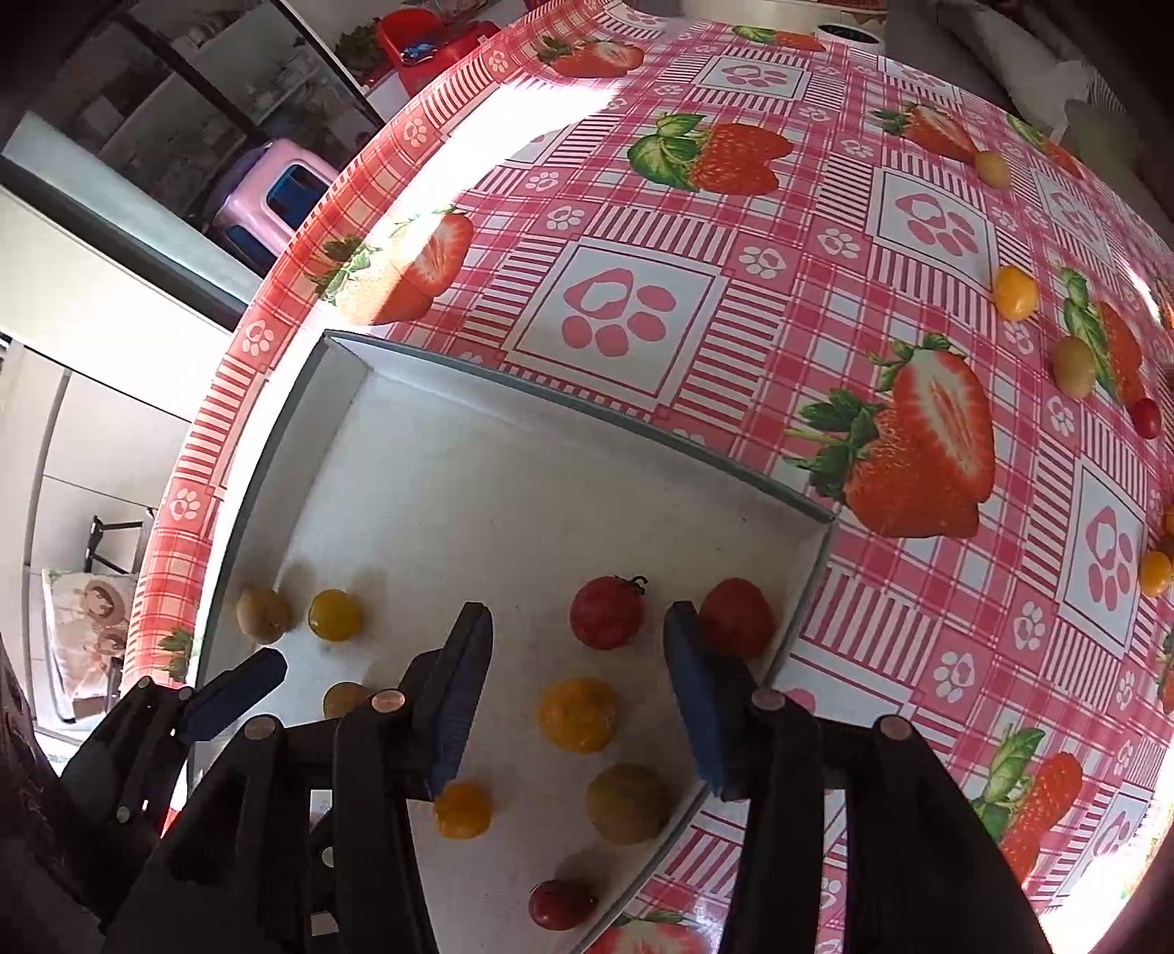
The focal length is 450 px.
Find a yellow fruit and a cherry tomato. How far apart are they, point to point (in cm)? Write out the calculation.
Yellow fruit: at (577, 710), depth ≈ 11.9 cm
Cherry tomato: at (605, 607), depth ≈ 12.9 cm
Gap across the image ≈ 3.0 cm
Depth gap = 12.9 - 11.9 = 1.0 cm
Straight-line distance = √(gap across the image² + depth gap²) = √(3.0² + 1.0²) = 3.2 cm
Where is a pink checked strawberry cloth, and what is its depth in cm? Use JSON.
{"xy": [658, 296], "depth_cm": 16.8}
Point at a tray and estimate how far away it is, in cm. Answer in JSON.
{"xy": [417, 485], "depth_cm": 17.5}
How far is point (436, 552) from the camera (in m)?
0.17
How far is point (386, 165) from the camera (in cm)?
18.6
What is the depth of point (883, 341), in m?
0.14
